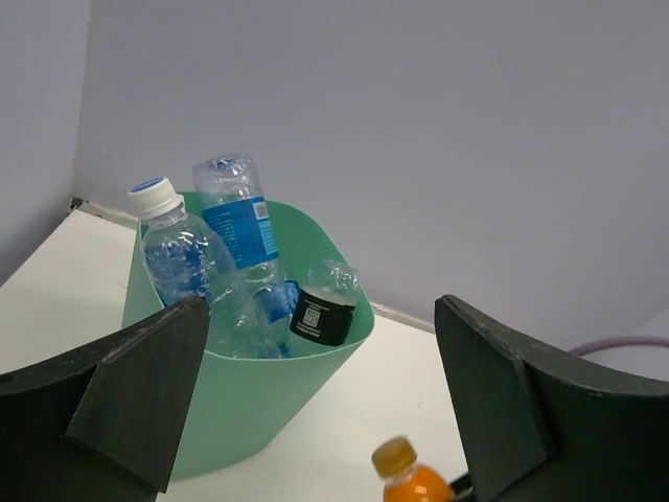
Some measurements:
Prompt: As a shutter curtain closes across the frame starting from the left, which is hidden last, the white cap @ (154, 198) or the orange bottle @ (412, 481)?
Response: The orange bottle

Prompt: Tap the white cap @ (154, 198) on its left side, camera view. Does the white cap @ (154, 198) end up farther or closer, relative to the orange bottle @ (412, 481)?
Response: Closer

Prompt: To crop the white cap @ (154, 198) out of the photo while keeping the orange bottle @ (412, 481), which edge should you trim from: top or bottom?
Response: Top

